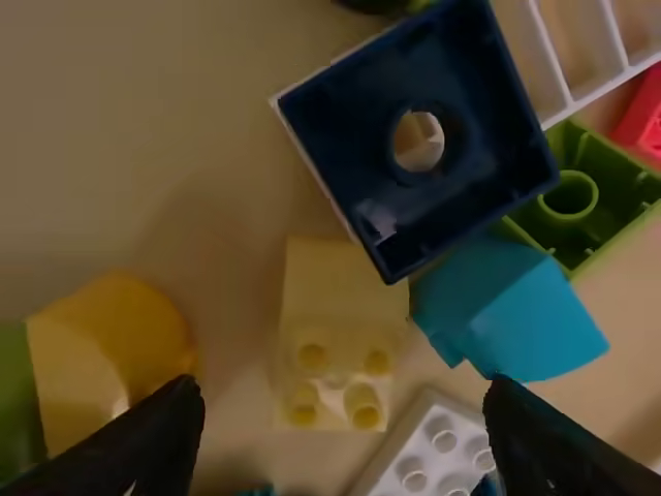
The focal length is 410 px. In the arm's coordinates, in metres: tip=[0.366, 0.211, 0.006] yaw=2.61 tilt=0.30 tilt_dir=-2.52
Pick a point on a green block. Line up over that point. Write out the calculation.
Green block: at (606, 193)
Where the gripper would land: (339, 389)
Gap right in the picture: about 0.068 m
Gap up in the picture: about 0.046 m
Picture right, in the arm's axes = (cos(yaw), sin(yaw)) = (cos(2.61), sin(2.61)) = (-0.862, 0.507)
Picture up, in the arm's axes = (-sin(yaw), cos(yaw)) = (-0.507, -0.862)
Move = gap right * picture right + gap up * picture up = 0.068 * (-0.862, 0.507) + 0.046 * (-0.507, -0.862) = (-0.082, -0.005) m
Target = tip + move = (0.366, 0.211) + (-0.082, -0.005) = (0.284, 0.206) m
Distance to move = sqrt((-0.082)^2 + (-0.005)^2) = 0.082 m
Lined up already (within 0.02 m)? 0.082 >= 0.02, so no
